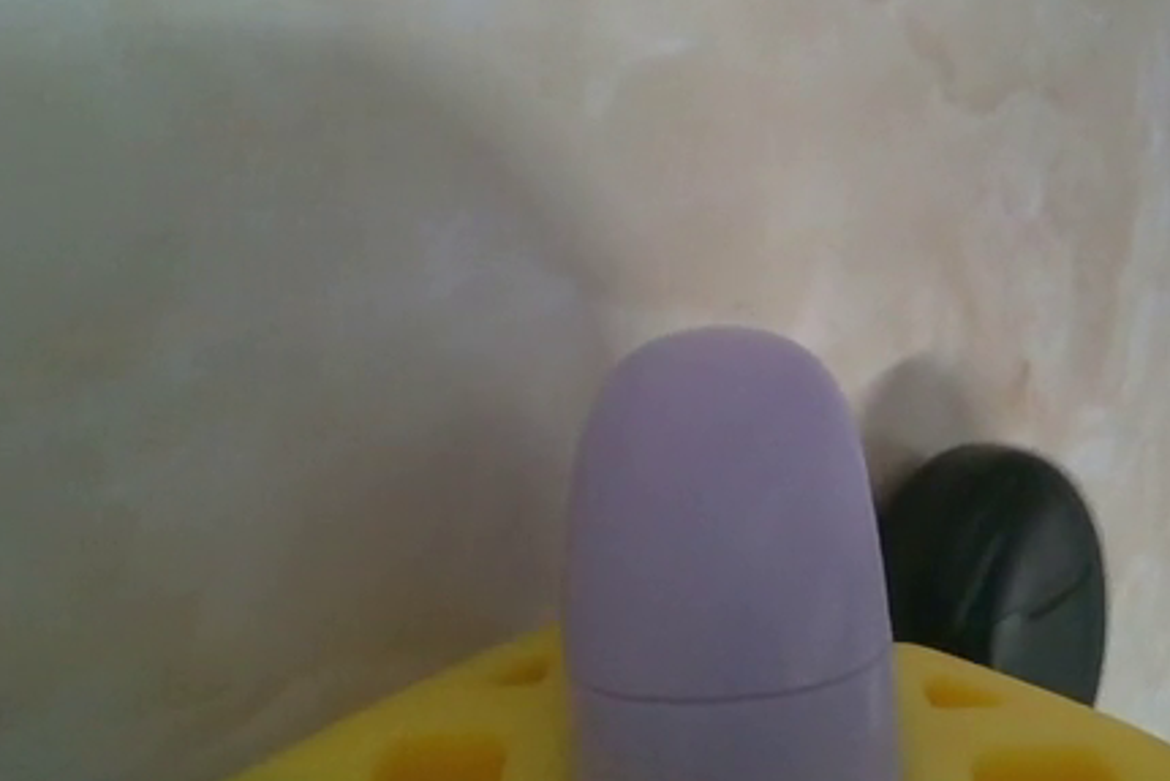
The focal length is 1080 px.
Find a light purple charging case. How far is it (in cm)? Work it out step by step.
Position in the image: (722, 591)
Edges: (567, 653), (888, 631)
Apparent size = sqrt((888 - 567)^2 + (653 - 631)^2) = 322 px
Physical size: about 1.9 cm
Depth = focal length * physical size / apparent size = 1080 * 1.9 / 322 = 6.4 cm
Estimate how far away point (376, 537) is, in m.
0.089
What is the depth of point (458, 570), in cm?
9.5
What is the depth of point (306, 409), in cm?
8.4
